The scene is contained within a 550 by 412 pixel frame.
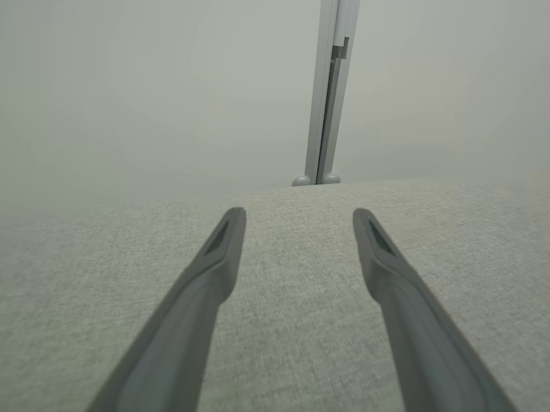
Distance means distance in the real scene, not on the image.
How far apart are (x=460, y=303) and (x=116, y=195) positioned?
535 mm

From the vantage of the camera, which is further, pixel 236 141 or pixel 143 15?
pixel 236 141

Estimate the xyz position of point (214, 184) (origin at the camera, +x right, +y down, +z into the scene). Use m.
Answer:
(-0.113, -0.040, 0.544)

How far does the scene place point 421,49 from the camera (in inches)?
19.27

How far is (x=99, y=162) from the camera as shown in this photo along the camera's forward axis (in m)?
0.483

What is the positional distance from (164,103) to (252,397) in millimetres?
454

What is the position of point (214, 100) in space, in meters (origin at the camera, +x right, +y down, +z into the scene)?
(-0.098, -0.174, 0.467)

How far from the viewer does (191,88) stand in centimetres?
45.2

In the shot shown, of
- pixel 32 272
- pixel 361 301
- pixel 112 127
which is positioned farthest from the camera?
pixel 112 127

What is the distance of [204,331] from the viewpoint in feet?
0.234

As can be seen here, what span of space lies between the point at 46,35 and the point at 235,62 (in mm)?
249

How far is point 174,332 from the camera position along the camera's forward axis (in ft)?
0.208

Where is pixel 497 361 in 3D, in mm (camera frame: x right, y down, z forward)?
(93, 66, 107)

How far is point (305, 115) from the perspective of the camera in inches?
20.14

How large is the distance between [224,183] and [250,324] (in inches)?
17.25

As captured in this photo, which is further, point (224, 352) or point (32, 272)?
point (32, 272)

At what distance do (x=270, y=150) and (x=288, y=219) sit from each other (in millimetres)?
344

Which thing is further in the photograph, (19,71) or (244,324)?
(19,71)

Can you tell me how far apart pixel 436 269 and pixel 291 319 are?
92mm

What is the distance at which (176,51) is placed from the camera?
422 mm

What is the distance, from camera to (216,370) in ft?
0.360

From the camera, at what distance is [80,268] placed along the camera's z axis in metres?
0.163

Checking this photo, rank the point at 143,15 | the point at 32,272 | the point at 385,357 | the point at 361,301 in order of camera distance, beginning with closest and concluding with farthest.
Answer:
1. the point at 385,357
2. the point at 361,301
3. the point at 32,272
4. the point at 143,15
